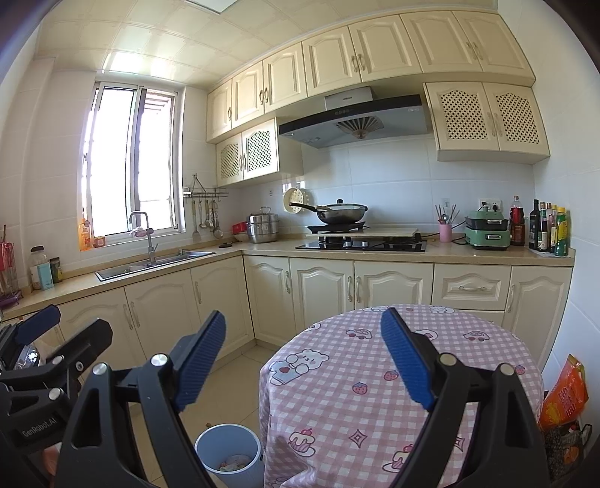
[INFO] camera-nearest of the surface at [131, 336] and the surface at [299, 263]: the surface at [131, 336]
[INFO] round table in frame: YES
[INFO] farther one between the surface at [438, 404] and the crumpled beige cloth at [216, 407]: not in view
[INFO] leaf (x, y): not visible
